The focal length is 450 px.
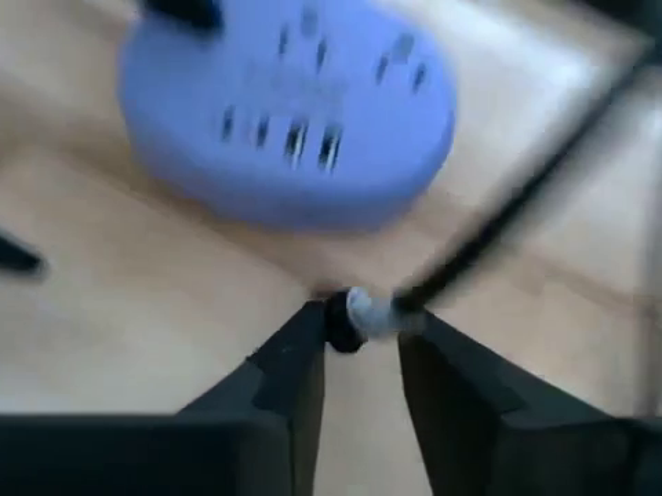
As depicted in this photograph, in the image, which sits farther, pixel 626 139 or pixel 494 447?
pixel 626 139

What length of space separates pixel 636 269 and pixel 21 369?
0.701 feet

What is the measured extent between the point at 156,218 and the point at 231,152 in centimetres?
3.9

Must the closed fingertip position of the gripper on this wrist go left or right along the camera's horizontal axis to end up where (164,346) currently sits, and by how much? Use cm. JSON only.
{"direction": "left", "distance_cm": 5.8}

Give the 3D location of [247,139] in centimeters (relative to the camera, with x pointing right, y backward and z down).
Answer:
(-2.5, -13.1, -3.2)

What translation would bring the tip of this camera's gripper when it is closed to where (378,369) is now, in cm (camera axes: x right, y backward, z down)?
(0.7, -3.2, 2.1)

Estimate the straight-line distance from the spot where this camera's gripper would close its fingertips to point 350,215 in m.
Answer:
0.038

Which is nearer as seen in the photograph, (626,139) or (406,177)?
(406,177)

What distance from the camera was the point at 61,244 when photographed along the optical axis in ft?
0.456

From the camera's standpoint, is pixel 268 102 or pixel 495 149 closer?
pixel 268 102

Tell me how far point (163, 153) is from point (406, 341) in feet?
0.292

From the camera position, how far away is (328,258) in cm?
15.4

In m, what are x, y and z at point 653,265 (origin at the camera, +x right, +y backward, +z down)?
(0.126, -0.177, 0.007)

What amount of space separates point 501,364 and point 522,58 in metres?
0.185

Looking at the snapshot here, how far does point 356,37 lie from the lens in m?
0.153

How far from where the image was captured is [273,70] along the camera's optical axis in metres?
0.141

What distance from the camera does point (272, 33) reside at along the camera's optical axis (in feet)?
0.479

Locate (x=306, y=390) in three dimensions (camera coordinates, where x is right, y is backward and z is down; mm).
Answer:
(-4, -67, 21)

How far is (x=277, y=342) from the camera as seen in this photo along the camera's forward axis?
0.265 feet

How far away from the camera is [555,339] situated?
0.515ft

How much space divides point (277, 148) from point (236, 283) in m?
0.045

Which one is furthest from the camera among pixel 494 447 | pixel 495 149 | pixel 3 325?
pixel 495 149

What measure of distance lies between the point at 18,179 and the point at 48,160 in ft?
0.037

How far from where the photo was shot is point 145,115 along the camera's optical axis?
0.129 m

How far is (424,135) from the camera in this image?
5.65 inches

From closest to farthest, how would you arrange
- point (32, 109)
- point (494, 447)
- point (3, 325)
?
point (494, 447) < point (3, 325) < point (32, 109)

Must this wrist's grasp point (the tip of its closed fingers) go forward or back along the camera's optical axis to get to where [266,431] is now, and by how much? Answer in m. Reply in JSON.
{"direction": "back", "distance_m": 0.069}
